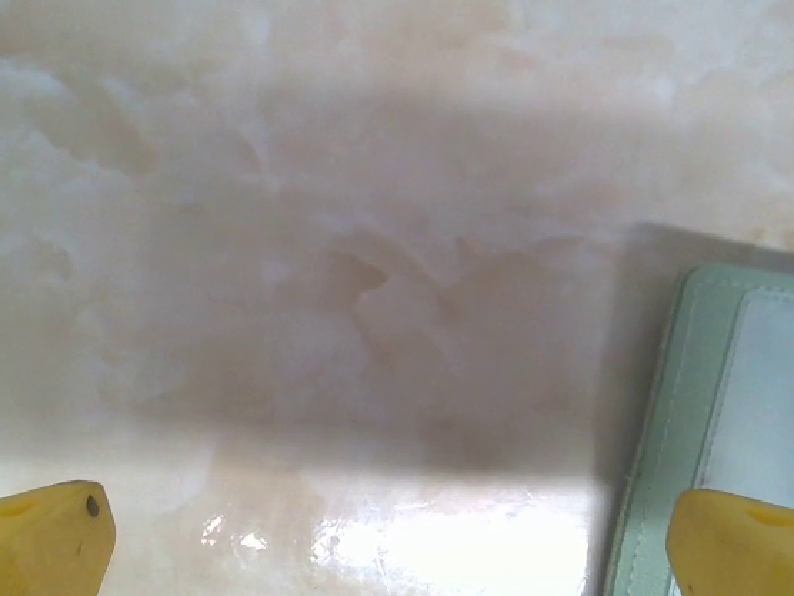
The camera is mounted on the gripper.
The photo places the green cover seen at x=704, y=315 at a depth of 5 in.
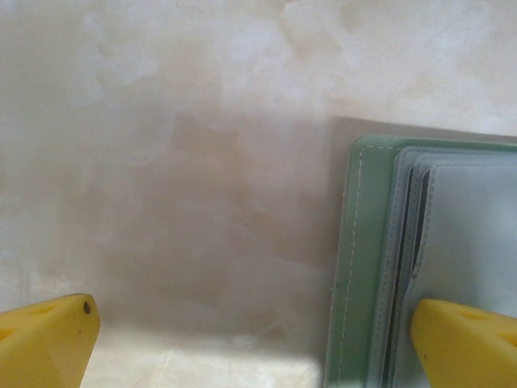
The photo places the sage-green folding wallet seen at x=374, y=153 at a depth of 4 in.
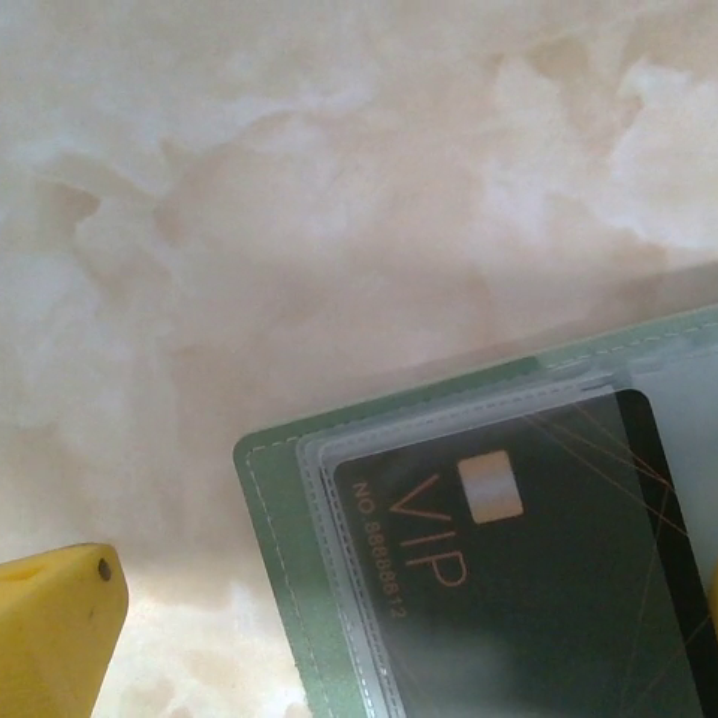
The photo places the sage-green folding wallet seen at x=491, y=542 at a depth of 4 in.
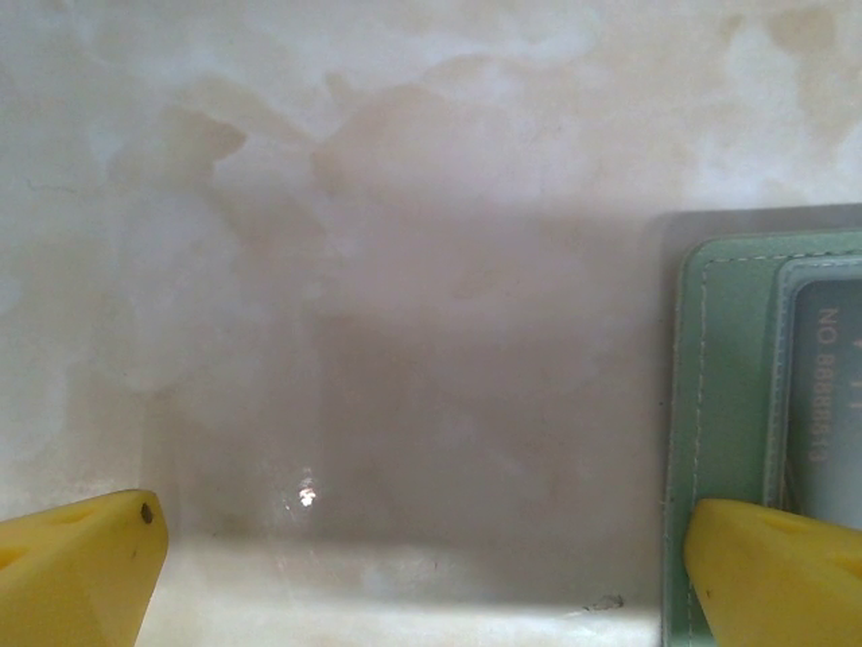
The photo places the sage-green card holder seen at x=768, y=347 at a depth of 3 in.
